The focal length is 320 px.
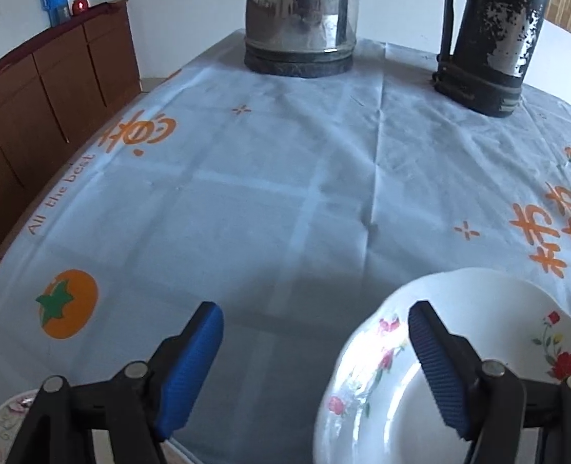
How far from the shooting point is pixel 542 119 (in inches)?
13.68

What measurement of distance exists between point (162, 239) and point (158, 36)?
7.081 feet

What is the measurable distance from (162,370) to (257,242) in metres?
0.136

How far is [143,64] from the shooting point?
1.918m

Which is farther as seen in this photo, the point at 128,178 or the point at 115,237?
the point at 128,178

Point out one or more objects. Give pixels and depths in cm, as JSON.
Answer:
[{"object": "white flowered plate", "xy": [504, 336], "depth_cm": 14.7}, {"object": "blue tablecloth", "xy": [273, 192], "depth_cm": 23.6}]

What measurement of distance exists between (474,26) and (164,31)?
2.055m

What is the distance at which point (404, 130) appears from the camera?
294 millimetres

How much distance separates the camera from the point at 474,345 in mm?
152

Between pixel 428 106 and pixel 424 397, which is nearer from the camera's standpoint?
pixel 424 397

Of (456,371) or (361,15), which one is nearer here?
(456,371)

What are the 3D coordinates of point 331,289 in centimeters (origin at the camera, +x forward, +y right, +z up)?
(18.5, 2.7, -3.5)

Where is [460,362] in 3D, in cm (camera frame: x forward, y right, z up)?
(7.3, 4.9, -3.7)

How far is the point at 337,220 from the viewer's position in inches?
8.58

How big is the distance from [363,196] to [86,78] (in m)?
2.074

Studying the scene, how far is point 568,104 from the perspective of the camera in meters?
0.418

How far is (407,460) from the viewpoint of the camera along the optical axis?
0.120m

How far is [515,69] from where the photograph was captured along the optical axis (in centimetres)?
27.4
